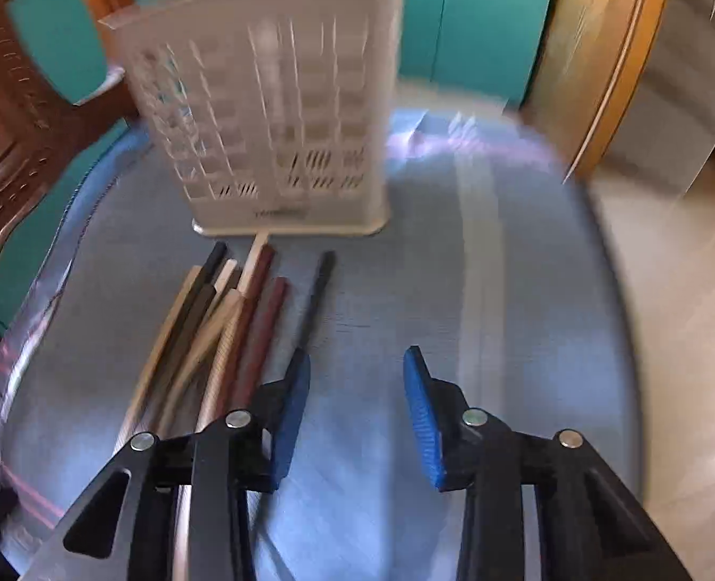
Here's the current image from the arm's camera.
[request] The chopsticks at <234, 322> is how far from the camera? Round it. Answer in a sentence.
[reply] Seen from the camera, the chopsticks at <234, 322> lies at a depth of 6 inches.
[request] What's the camera's distance to point <415, 284>? Round it. Answer in a sentence.
[reply] Measured from the camera, point <415, 284> is 7 inches away.
[request] Estimate the true distance between point <84, 302> and the chopsticks at <234, 322>. Round it. Answer in a sentence.
[reply] From point <84, 302> to the chopsticks at <234, 322> it is 5 inches.
